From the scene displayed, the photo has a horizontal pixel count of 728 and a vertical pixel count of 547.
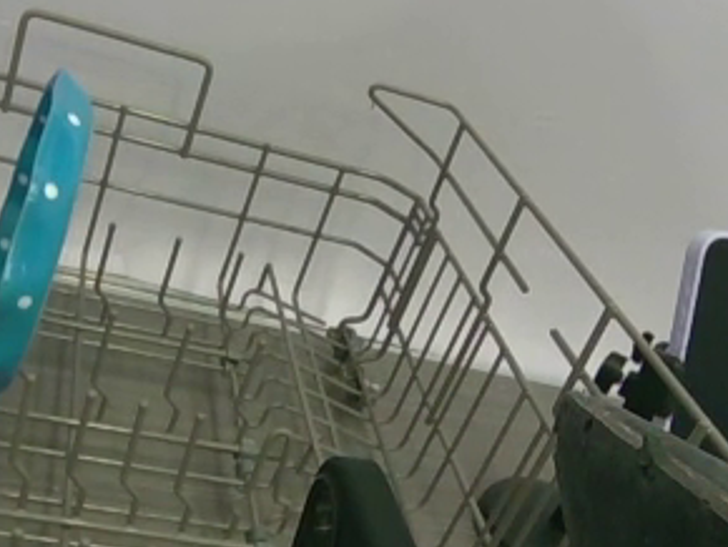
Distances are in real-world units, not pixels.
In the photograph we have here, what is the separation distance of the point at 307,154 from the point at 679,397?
35.4cm

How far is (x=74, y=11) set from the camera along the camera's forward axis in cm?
68.6

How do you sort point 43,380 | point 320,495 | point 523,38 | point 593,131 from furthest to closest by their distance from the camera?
point 593,131 → point 523,38 → point 43,380 → point 320,495

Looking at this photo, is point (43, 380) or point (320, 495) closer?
point (320, 495)

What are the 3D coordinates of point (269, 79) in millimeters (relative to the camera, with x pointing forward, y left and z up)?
(742, 72, 146)

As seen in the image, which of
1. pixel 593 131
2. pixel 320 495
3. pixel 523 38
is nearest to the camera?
pixel 320 495

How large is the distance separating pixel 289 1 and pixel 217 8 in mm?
53

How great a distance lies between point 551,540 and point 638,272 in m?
0.319

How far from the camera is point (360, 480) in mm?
227

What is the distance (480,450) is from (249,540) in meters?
0.250

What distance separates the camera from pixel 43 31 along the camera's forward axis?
689 mm

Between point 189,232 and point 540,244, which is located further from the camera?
point 540,244

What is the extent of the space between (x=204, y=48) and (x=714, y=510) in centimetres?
66.6

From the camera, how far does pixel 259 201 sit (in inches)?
31.15

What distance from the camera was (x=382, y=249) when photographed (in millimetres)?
845

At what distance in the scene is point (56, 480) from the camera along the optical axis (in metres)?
0.567

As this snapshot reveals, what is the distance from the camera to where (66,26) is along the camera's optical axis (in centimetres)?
69.1

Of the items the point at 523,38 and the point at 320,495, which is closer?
the point at 320,495

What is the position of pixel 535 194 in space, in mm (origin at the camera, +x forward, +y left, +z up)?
(846, -143, 66)

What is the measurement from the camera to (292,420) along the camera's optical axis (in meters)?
0.707

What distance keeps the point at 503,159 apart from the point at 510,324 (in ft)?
0.567

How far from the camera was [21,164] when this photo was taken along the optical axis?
0.525m

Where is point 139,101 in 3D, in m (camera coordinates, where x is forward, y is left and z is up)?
(0.730, 0.169, 0.128)
